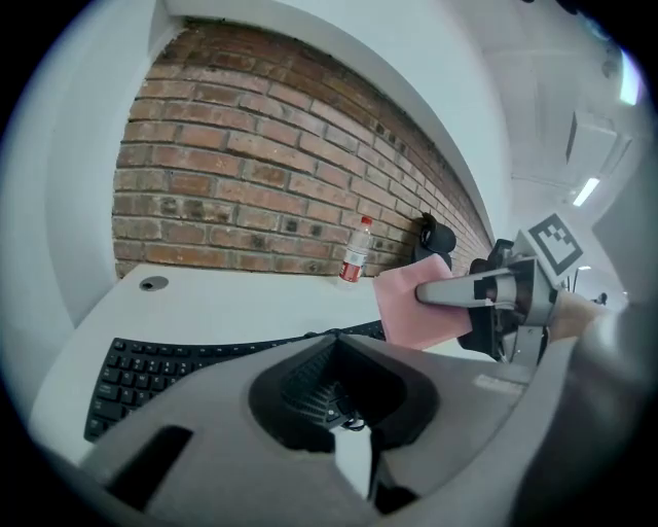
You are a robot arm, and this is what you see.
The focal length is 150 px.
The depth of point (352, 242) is 44.0 centimeters.
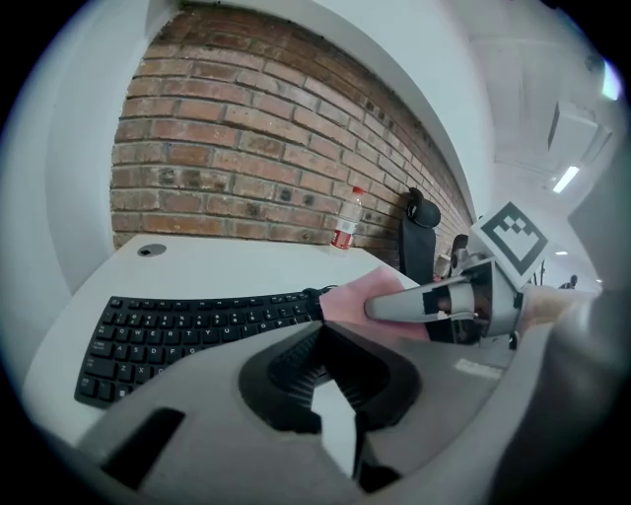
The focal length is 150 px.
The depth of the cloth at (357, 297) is 16.8 centimeters.
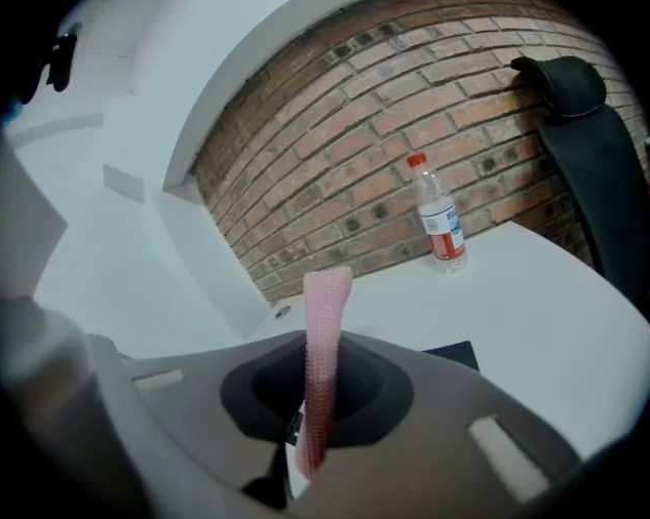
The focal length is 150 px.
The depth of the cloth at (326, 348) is 8.0 centimeters.
